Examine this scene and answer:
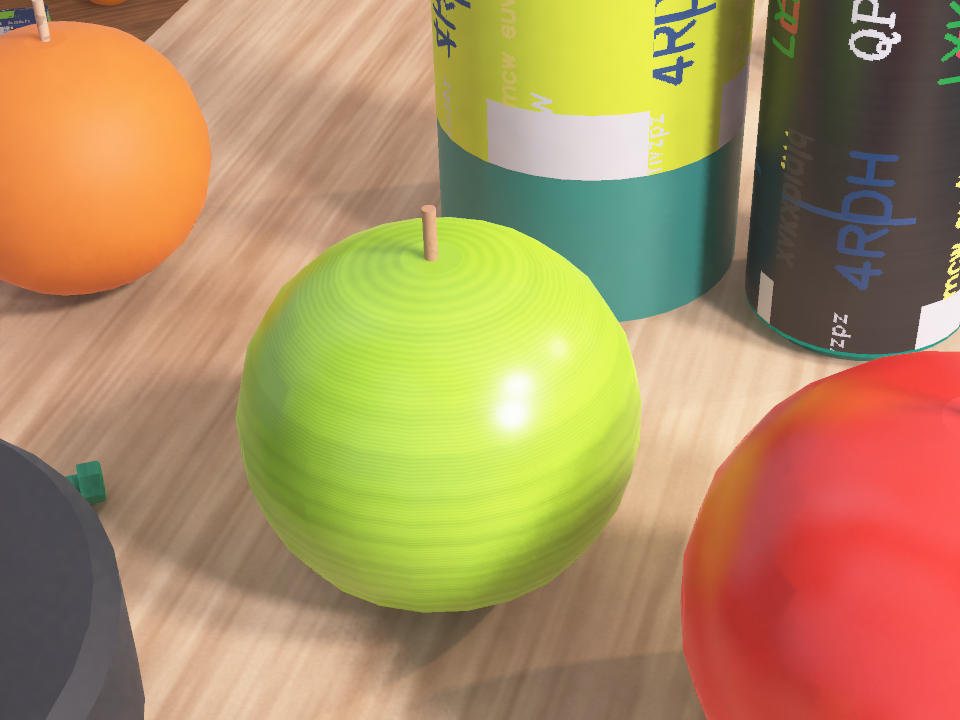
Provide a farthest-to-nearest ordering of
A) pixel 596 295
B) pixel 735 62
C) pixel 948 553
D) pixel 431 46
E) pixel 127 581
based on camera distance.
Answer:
pixel 431 46, pixel 735 62, pixel 127 581, pixel 596 295, pixel 948 553

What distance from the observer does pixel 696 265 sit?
1.288 feet

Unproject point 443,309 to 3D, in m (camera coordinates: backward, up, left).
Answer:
(-0.278, 0.009, 0.006)

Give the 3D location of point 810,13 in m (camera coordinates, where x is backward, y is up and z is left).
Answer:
(-0.332, 0.071, -0.068)

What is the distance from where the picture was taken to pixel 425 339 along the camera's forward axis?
0.275 m

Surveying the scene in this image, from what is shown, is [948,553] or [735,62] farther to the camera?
[735,62]

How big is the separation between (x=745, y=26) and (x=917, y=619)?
185 mm

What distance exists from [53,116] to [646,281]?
143 millimetres

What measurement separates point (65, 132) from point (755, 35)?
24.2cm

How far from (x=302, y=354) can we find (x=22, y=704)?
0.074m

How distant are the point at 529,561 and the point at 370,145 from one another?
0.684ft

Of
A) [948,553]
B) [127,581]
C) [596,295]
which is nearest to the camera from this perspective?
[948,553]

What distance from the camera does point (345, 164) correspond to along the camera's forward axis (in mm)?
457

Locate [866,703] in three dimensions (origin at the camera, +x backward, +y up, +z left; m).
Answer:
(-0.223, -0.047, -0.053)

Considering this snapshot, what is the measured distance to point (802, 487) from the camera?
0.776 ft

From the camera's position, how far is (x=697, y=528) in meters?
0.258

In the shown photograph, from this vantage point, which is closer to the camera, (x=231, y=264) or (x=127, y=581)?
(x=127, y=581)

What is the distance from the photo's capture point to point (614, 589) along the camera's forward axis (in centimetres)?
31.9

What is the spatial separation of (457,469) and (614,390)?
0.035 m

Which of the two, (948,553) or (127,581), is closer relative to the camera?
(948,553)

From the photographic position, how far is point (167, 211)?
38.4 centimetres

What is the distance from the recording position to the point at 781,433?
249mm

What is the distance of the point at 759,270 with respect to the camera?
0.379 m
